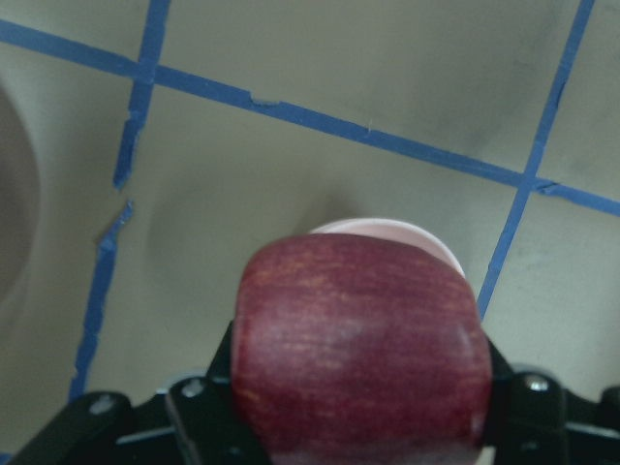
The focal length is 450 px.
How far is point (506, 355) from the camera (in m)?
0.33
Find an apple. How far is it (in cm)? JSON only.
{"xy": [360, 367], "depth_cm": 10.5}
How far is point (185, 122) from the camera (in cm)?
24.4
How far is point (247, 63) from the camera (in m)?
0.24
